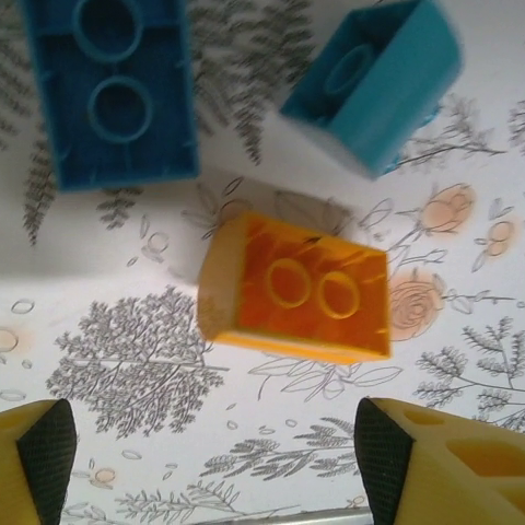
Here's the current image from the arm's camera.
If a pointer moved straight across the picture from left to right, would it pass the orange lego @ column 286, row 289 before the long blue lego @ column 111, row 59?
no

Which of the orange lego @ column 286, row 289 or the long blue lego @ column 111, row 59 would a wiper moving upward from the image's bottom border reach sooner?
the orange lego

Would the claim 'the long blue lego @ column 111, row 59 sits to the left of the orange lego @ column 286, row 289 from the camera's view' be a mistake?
no

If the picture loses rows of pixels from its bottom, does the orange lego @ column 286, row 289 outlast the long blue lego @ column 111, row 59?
no

